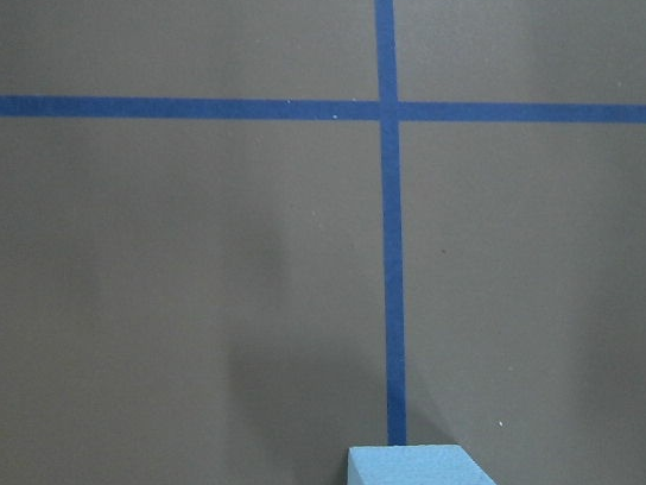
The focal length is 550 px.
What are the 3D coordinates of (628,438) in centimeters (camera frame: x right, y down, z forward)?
(17.1, 10.9, 30.2)

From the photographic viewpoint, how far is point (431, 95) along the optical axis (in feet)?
0.955

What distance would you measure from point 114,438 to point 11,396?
52 millimetres

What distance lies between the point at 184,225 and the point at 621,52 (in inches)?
10.11

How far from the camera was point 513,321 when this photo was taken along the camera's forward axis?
29.6cm

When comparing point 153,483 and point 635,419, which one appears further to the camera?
point 635,419

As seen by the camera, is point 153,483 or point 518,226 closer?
point 153,483

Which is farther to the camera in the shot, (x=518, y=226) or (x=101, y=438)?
(x=518, y=226)

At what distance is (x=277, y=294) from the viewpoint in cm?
28.2

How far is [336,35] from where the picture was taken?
0.938 ft

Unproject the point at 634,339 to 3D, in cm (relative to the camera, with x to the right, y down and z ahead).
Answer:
(17.4, 5.4, 30.3)

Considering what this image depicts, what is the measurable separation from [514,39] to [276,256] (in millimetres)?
174

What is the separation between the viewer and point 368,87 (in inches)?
11.32

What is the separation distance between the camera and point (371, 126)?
0.944 feet

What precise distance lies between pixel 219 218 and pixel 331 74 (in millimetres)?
94

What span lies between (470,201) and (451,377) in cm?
9.4

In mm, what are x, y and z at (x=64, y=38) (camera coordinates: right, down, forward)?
(-126, -99, 272)

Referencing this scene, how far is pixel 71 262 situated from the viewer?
272 millimetres

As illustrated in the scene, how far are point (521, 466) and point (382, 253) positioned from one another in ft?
0.455

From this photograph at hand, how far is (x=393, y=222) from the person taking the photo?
0.289m

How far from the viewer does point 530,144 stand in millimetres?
297
